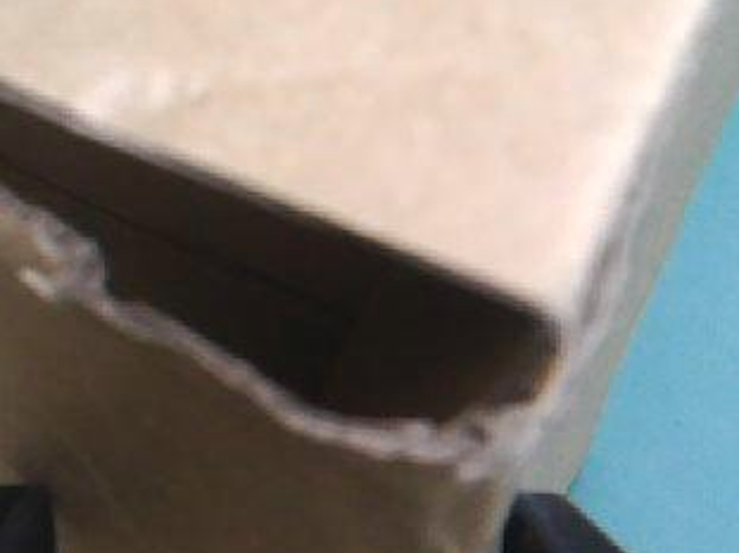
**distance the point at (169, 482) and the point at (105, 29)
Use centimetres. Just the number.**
4.2

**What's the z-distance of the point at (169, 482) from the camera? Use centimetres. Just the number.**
10.3

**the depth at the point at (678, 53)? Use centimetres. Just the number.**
7.9

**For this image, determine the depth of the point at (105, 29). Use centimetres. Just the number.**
8.0

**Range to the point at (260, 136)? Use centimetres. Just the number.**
7.6

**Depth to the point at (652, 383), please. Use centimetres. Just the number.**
28.3

